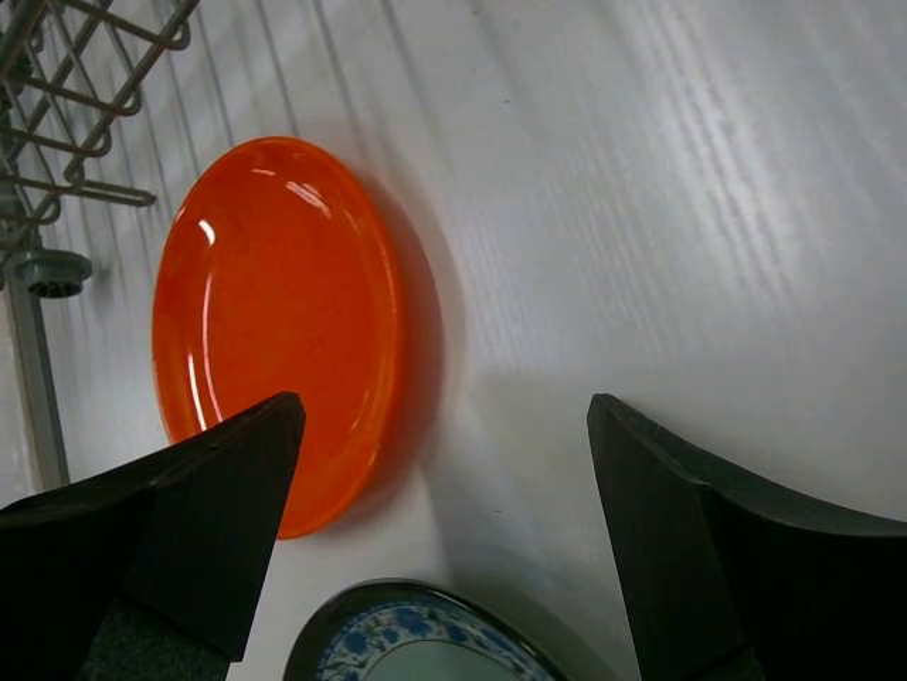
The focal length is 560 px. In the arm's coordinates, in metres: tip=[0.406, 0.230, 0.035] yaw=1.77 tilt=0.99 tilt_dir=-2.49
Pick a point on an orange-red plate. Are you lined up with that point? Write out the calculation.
Orange-red plate: pixel (278, 298)
Going straight down, the gripper lands at: (492, 397)
Gap right in the picture ≈ -0.100 m
Gap up in the picture ≈ 0.032 m
Picture right, in the arm's axes = (cos(yaw), sin(yaw)) = (cos(1.77), sin(1.77)) = (-0.198, 0.980)
Picture up, in the arm's axes = (-sin(yaw), cos(yaw)) = (-0.980, -0.198)
Move = gap right × picture right + gap up × picture up = -0.100 × (-0.198, 0.980) + 0.032 × (-0.980, -0.198) = (-0.012, -0.104) m
Target = tip + move = (0.406, 0.230) + (-0.012, -0.104) = (0.394, 0.126) m
Distance to move = √((-0.012)² + (-0.104)²) = 0.105 m
Lined up (within 0.02 m)? 0.105 ≥ 0.02, so no
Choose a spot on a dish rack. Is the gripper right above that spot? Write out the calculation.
Dish rack: pixel (87, 100)
Going straight down, the gripper lands at: (492, 397)
Gap right in the picture ≈ -0.138 m
Gap up in the picture ≈ 0.102 m
Picture right, in the arm's axes = (cos(yaw), sin(yaw)) = (cos(1.77), sin(1.77)) = (-0.198, 0.980)
Picture up, in the arm's axes = (-sin(yaw), cos(yaw)) = (-0.980, -0.198)
Move = gap right × picture right + gap up × picture up = -0.138 × (-0.198, 0.980) + 0.102 × (-0.980, -0.198) = (-0.073, -0.155) m
Target = tip + move = (0.406, 0.230) + (-0.073, -0.155) = (0.333, 0.075) m
Distance to move = √((-0.073)² + (-0.155)²) = 0.171 m
Lined up (within 0.02 m)? 0.171 ≥ 0.02, so no
